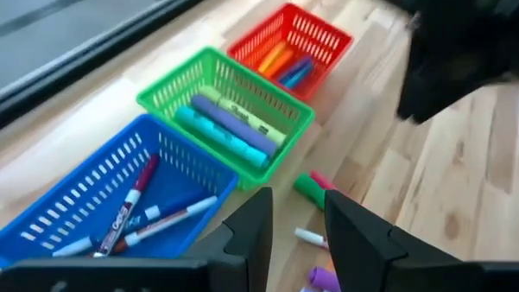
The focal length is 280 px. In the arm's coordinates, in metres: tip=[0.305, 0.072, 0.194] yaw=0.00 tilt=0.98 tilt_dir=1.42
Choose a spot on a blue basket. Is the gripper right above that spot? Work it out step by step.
Blue basket: at (52, 212)
Spot straight below the gripper: (246, 289)
Gap right in the picture ≈ -0.163 m
Gap up in the picture ≈ 0.041 m
Picture right, in the arm's axes = (cos(yaw), sin(yaw)) = (cos(0.00), sin(0.00)) = (1.000, 0.000)
Picture up, in the arm's axes = (-sin(yaw), cos(yaw)) = (0.000, 1.000)
Move = gap right × picture right + gap up × picture up = -0.163 × (1.000, 0.000) + 0.041 × (0.000, 1.000) = (-0.163, 0.041) m
Target = tip + move = (0.305, 0.072) + (-0.163, 0.041) = (0.142, 0.113) m
Distance to move = √((-0.163)² + 0.041²) = 0.168 m
Lined up (within 0.02 m)? 0.168 ≥ 0.02, so no
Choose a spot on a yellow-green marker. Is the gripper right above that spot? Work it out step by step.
Yellow-green marker: at (250, 120)
Spot straight below the gripper: (246, 289)
Gap right in the picture ≈ -0.011 m
Gap up in the picture ≈ 0.176 m
Picture right, in the arm's axes = (cos(yaw), sin(yaw)) = (cos(0.00), sin(0.00)) = (1.000, 0.000)
Picture up, in the arm's axes = (-sin(yaw), cos(yaw)) = (0.000, 1.000)
Move = gap right × picture right + gap up × picture up = -0.011 × (1.000, 0.000) + 0.176 × (0.000, 1.000) = (-0.011, 0.176) m
Target = tip + move = (0.305, 0.072) + (-0.011, 0.176) = (0.294, 0.248) m
Distance to move = √((-0.011)² + 0.176²) = 0.176 m
Lined up (within 0.02 m)? 0.176 ≥ 0.02, so no
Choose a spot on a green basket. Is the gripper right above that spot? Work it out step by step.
Green basket: at (173, 83)
Spot straight below the gripper: (246, 289)
Gap right in the picture ≈ -0.100 m
Gap up in the picture ≈ 0.189 m
Picture right, in the arm's axes = (cos(yaw), sin(yaw)) = (cos(0.00), sin(0.00)) = (1.000, 0.000)
Picture up, in the arm's axes = (-sin(yaw), cos(yaw)) = (0.000, 1.000)
Move = gap right × picture right + gap up × picture up = -0.100 × (1.000, 0.000) + 0.189 × (0.000, 1.000) = (-0.100, 0.189) m
Target = tip + move = (0.305, 0.072) + (-0.100, 0.189) = (0.205, 0.261) m
Distance to move = √((-0.100)² + 0.189²) = 0.214 m
Lined up (within 0.02 m)? 0.214 ≥ 0.02, so no
